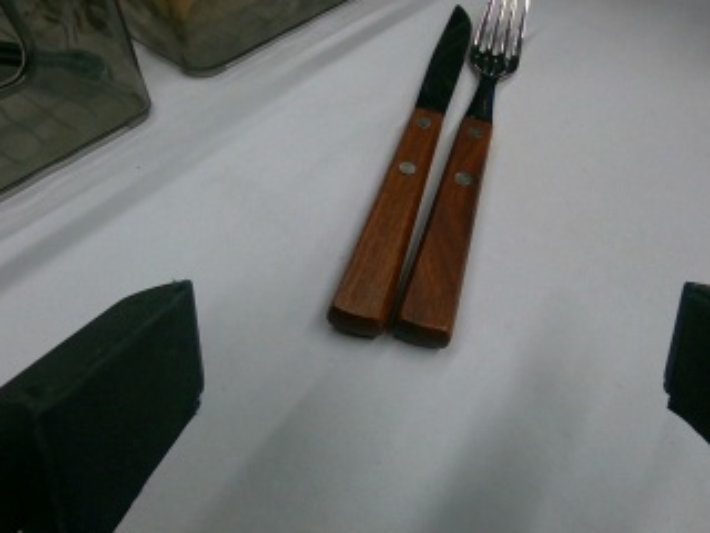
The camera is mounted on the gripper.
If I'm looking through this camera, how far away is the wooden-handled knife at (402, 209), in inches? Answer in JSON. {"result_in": 5.9}
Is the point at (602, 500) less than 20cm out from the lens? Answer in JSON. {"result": true}
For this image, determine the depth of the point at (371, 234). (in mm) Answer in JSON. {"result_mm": 144}
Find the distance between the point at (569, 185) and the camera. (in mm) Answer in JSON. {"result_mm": 174}
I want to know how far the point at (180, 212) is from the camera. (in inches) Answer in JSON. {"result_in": 6.2}
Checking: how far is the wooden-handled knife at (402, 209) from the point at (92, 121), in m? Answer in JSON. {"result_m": 0.110}
